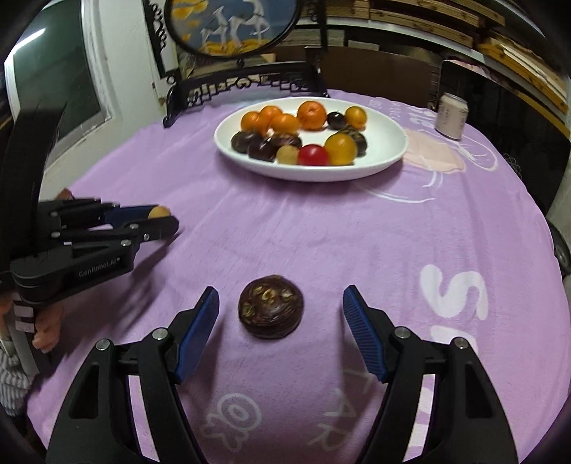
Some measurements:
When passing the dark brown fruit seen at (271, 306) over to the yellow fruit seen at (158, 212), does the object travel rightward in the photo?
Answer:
no
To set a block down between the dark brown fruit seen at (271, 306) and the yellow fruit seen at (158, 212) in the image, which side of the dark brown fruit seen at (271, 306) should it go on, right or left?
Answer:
left
